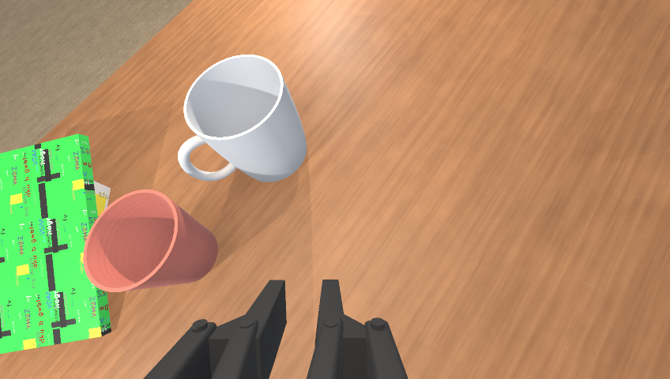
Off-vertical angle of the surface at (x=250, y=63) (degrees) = 0
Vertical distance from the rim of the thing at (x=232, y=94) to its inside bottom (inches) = 4.0
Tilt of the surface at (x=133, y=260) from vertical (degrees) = 9
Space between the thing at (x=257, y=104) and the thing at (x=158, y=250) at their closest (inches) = 1.3
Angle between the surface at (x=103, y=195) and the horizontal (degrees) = 90
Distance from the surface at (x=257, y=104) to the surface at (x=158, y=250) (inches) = 7.8
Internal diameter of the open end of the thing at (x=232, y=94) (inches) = 3.6
